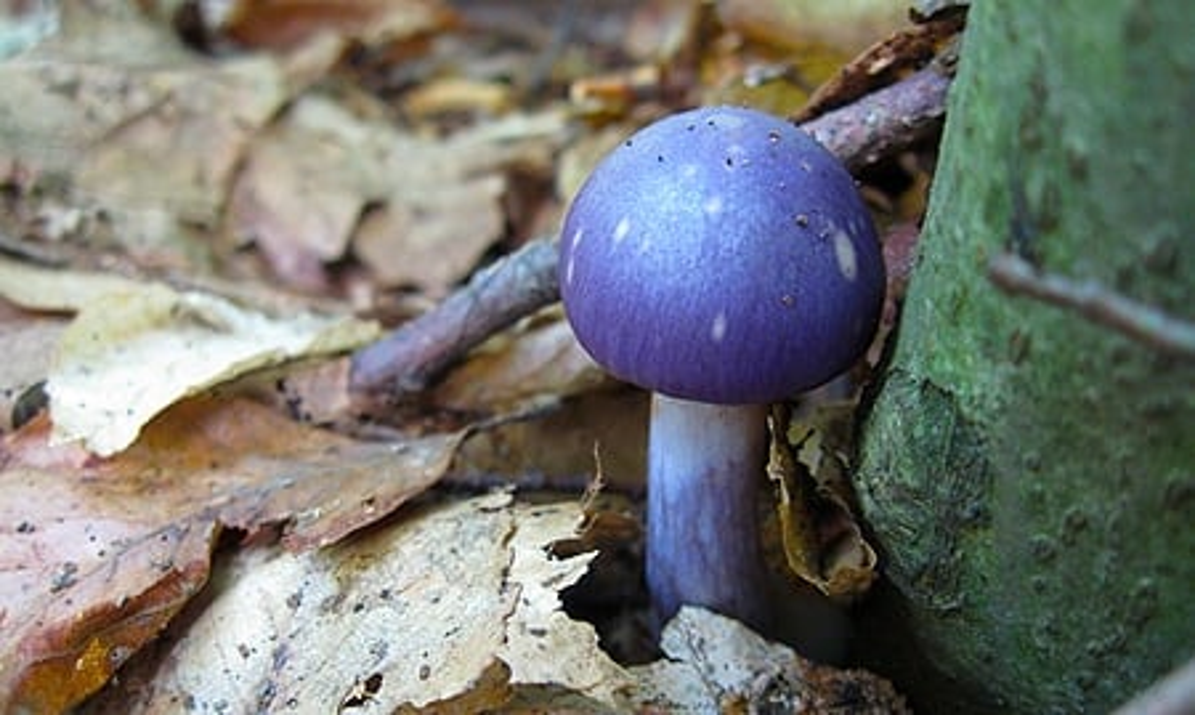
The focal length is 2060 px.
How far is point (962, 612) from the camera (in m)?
0.239
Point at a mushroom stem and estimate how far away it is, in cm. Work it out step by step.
Pixel: (707, 509)
Endpoints: (699, 402), (713, 610)
Apparent size = sqrt((713 - 699)^2 + (610 - 402)^2) = 208 px
Real size: about 2.8 cm
Distance from the camera = focal length * real size / apparent size = 2060 * 2.8 / 208 = 27.7 cm
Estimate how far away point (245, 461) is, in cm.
29.1
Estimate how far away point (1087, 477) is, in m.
0.215
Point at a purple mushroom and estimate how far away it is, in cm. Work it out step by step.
Pixel: (715, 320)
Endpoints: (705, 602), (726, 107)
Apparent size = sqrt((726 - 705)^2 + (602 - 107)^2) = 495 px
Real size: about 5.8 cm
Distance from the camera = focal length * real size / apparent size = 2060 * 5.8 / 495 = 24.1 cm
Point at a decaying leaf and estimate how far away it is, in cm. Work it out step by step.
Pixel: (386, 623)
Endpoints: (94, 703), (582, 570)
Apparent size = sqrt((582 - 94)^2 + (703 - 570)^2) = 506 px
Real size: about 6.3 cm
Distance from the camera = focal length * real size / apparent size = 2060 * 6.3 / 506 = 25.6 cm
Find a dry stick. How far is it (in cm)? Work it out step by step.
Pixel: (537, 259)
Endpoints: (351, 376), (946, 89)
Apparent size = sqrt((946 - 351)^2 + (376 - 89)^2) = 661 px
Real size: about 9.3 cm
Distance from the camera = focal length * real size / apparent size = 2060 * 9.3 / 661 = 29.0 cm
